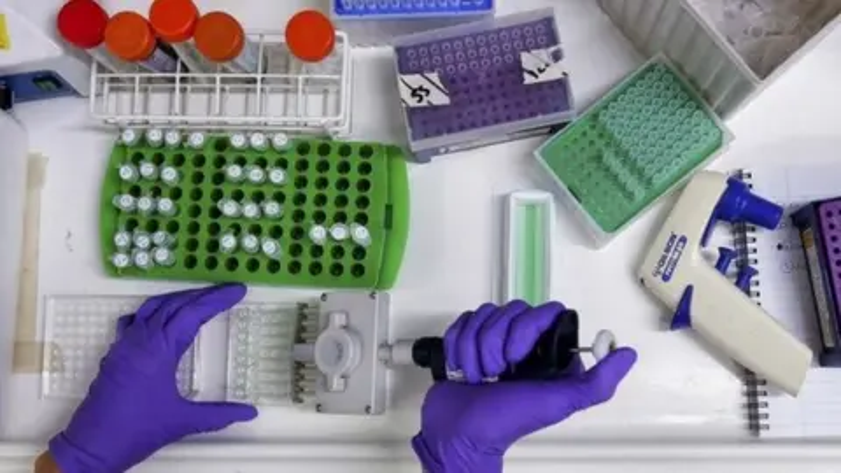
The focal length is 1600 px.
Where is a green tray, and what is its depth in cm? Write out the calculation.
Position in the image: (303, 205)
Edges: (104, 209), (405, 216)
Apparent span = √((405 − 104)² + (216 − 209)²) = 301 px
Actual span ≈ 22.2 cm
Distance = focal length × actual span / apparent span = 1600 × 22.2 / 301 = 118.0 cm
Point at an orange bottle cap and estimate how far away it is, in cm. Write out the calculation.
Position in the image: (310, 35)
Edges: (296, 14), (325, 56)
Apparent span = √((325 − 296)² + (56 − 14)²) = 51 px
Actual span ≈ 3.6 cm
Distance = focal length × actual span / apparent span = 1600 × 3.6 / 51 = 112.9 cm
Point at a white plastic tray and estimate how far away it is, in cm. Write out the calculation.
Position in the image: (233, 95)
Edges: (90, 98), (349, 88)
Apparent span = √((349 − 90)² + (98 − 88)²) = 259 px
Actual span ≈ 19.4 cm
Distance = focal length × actual span / apparent span = 1600 × 19.4 / 259 = 119.8 cm
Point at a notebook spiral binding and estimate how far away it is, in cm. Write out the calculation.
Position in the image: (754, 293)
Edges: (743, 170), (757, 433)
Apparent span = √((757 − 743)² + (433 − 170)²) = 263 px
Actual span ≈ 19.0 cm
Distance = focal length × actual span / apparent span = 1600 × 19.0 / 263 = 115.6 cm
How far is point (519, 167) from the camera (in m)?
1.20
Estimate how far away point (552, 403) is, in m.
1.07
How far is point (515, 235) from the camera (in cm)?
118.2
